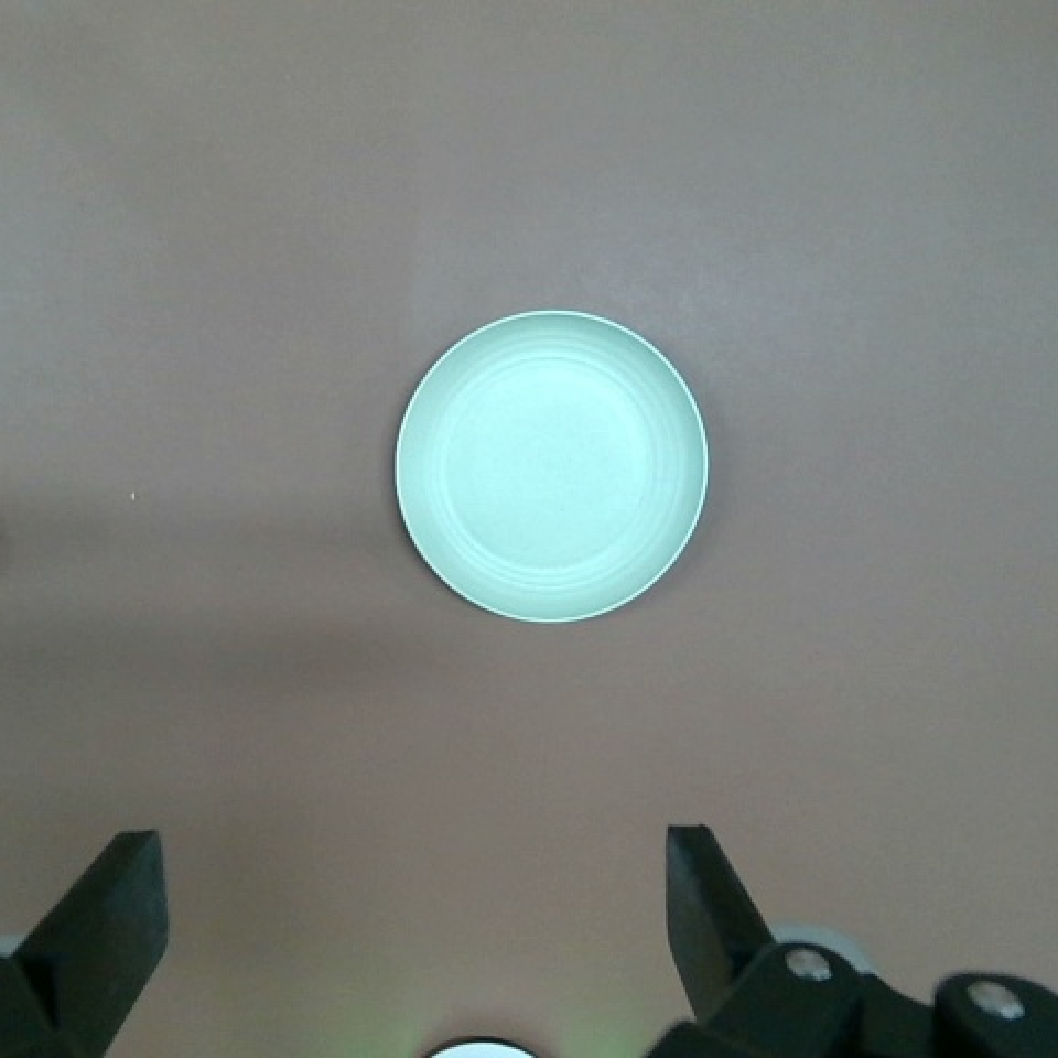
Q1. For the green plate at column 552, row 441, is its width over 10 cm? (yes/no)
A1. Yes

